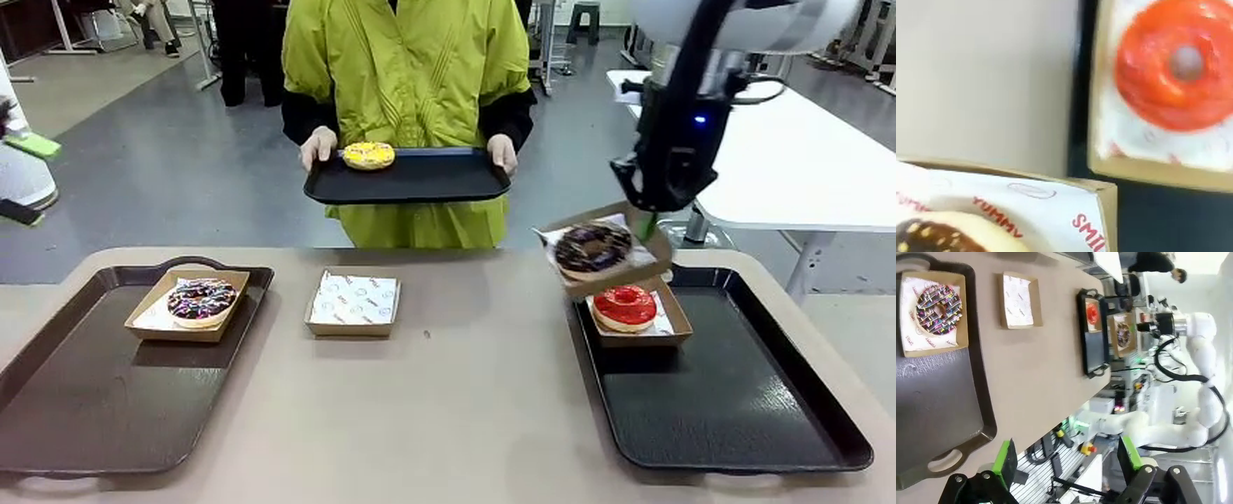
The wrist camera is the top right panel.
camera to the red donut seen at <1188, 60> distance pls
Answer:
27.0 cm
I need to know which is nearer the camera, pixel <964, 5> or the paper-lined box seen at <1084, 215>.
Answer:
The paper-lined box seen at <1084, 215>
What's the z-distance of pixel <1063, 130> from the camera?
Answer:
34.3 cm
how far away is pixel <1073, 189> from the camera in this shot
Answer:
13.9 cm
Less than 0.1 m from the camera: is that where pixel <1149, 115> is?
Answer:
No
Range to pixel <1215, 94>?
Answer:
27.0 cm
